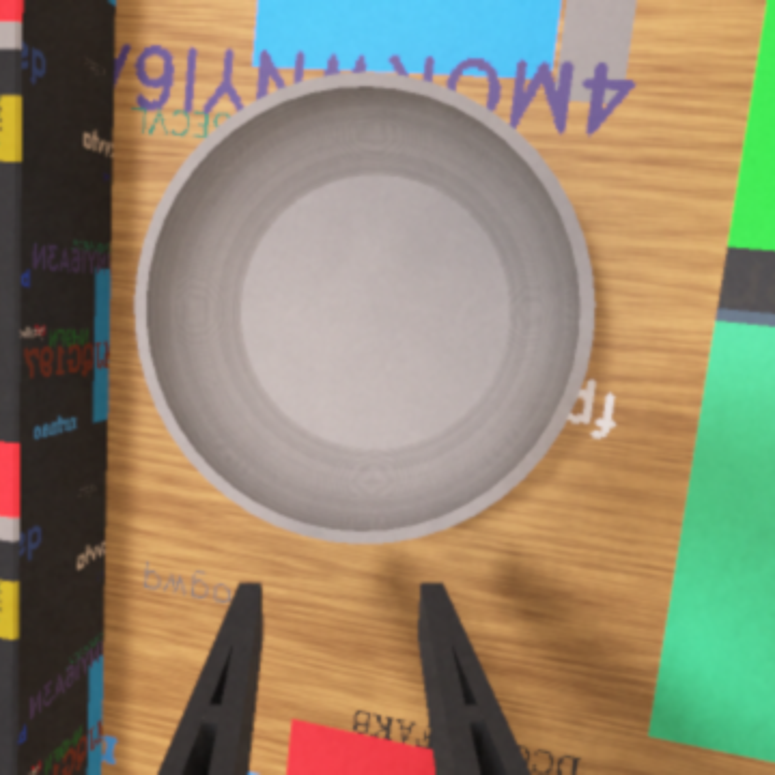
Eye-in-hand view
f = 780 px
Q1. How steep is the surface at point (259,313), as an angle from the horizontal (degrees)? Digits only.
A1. 0

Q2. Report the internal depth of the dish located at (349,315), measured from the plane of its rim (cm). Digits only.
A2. 2.1

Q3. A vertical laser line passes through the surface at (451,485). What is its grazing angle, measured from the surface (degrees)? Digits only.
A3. 28

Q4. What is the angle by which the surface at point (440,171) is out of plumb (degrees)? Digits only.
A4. 46

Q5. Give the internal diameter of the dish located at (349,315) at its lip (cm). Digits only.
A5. 8.5

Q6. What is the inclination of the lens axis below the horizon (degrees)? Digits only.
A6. 79

